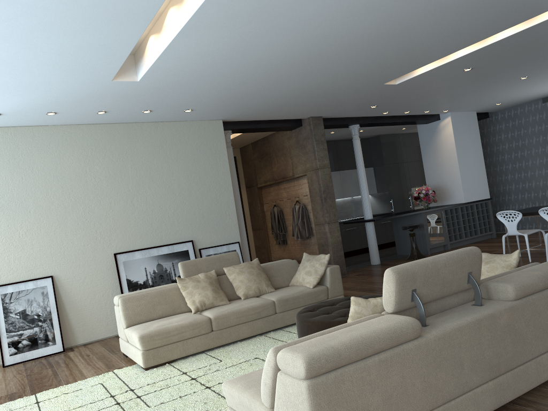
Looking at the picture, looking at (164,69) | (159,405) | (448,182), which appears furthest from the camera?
(448,182)

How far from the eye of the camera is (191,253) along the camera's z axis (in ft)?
23.7

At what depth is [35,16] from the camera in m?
3.39

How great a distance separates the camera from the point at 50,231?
20.7 ft

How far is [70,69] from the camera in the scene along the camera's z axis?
178 inches

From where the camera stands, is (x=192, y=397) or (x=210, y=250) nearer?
(x=192, y=397)

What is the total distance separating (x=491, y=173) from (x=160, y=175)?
8.67 metres

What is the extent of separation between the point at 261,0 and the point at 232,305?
3.22m

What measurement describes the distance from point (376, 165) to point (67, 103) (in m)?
8.94

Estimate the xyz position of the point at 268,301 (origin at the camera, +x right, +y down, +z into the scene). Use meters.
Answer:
(-0.06, 1.09, 5.40)

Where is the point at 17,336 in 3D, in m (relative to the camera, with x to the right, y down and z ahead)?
(-3.18, 1.63, 5.90)

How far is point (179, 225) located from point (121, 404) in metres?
3.66

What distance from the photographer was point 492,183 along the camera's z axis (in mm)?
11981

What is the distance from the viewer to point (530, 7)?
15.6ft

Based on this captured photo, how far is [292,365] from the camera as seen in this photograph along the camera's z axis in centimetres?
218

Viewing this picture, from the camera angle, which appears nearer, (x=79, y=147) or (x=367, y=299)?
(x=367, y=299)

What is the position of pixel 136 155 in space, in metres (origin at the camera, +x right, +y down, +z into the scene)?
(-2.02, -0.73, 6.99)

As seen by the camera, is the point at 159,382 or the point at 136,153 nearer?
the point at 159,382

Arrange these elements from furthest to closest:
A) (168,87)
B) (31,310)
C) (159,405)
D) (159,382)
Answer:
(31,310) → (168,87) → (159,382) → (159,405)

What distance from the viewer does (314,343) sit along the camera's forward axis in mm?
2278

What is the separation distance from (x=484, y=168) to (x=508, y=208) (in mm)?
1409

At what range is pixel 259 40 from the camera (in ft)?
14.8

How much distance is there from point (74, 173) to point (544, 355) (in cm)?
586
